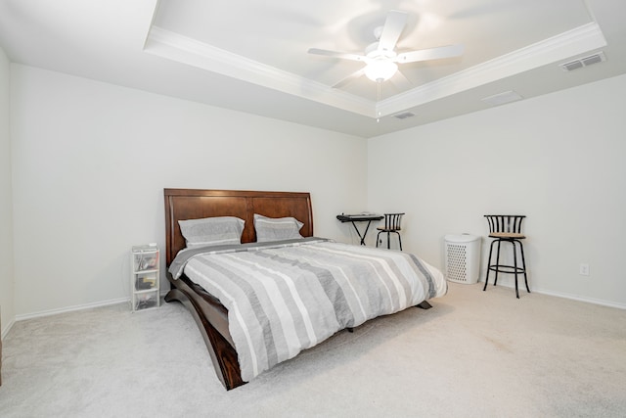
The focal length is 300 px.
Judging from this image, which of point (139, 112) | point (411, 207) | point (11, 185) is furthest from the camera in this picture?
point (411, 207)

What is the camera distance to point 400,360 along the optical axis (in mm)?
2023

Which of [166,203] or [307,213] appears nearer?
[166,203]

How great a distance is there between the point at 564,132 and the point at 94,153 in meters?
5.09

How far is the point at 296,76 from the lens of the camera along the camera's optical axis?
3430 mm

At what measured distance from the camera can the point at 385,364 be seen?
6.48 ft

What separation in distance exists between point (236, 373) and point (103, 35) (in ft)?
8.56

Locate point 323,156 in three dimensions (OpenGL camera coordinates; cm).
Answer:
(17, 88, -498)

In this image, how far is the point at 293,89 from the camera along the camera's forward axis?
11.3 feet

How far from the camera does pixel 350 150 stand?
17.7 feet

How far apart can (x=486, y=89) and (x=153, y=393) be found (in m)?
4.03

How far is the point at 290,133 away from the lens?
458 cm

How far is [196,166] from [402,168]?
327 cm

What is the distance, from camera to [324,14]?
2.35 metres

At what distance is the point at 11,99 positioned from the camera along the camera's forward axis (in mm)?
2695

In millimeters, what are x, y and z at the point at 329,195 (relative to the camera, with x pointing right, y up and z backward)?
(273, 231, -5066)

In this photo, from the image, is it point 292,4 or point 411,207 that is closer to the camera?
point 292,4

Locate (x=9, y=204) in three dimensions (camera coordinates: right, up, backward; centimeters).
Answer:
(-266, 4, -263)

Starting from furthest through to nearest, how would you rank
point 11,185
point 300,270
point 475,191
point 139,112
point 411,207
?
1. point 411,207
2. point 475,191
3. point 139,112
4. point 11,185
5. point 300,270

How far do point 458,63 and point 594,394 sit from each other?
294 cm

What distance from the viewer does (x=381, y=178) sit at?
543 centimetres

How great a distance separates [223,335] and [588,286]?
378cm
